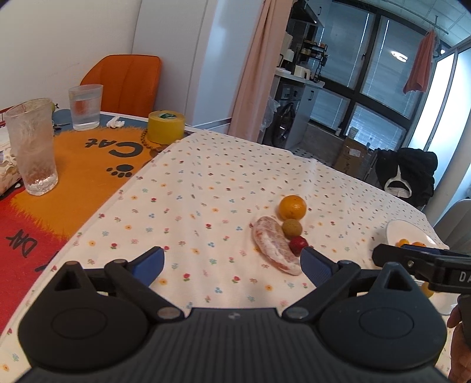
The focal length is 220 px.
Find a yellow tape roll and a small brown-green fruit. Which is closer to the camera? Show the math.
Yellow tape roll: pixel (166, 126), depth ≈ 39.5 cm
Small brown-green fruit: pixel (292, 228), depth ≈ 26.5 cm
Comparison: 26.5 < 39.5
Closer to the camera: small brown-green fruit
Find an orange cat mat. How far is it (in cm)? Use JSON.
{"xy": [88, 164], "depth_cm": 30.6}
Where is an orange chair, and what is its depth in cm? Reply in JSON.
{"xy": [127, 82], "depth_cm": 83.8}
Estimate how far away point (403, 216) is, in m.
0.418
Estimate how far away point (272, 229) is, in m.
0.258
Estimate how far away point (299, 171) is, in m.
0.435
